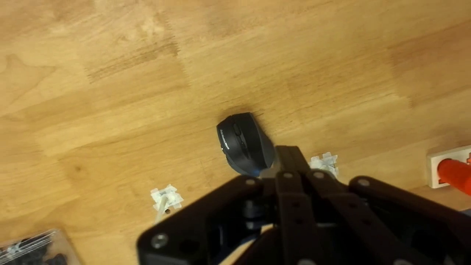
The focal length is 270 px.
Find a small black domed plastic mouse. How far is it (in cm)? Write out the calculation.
Position in the image: (247, 145)
Opposite edges: (226, 158), (263, 132)
Size in pixels = sqrt((263 - 226)^2 + (158 - 132)^2) = 45 px
Actual size ≈ 6.4 cm
Depth = focal length * actual size / size in pixels = 270 * 6.4 / 45 = 38.4 cm
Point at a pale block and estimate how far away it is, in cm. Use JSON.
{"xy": [433, 173], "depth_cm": 41.5}
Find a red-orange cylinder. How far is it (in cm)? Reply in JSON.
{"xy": [455, 174], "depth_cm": 37.4}
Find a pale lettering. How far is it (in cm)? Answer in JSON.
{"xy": [224, 140], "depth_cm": 37.7}
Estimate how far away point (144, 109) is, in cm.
39.5
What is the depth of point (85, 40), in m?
0.366
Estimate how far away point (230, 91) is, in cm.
38.8
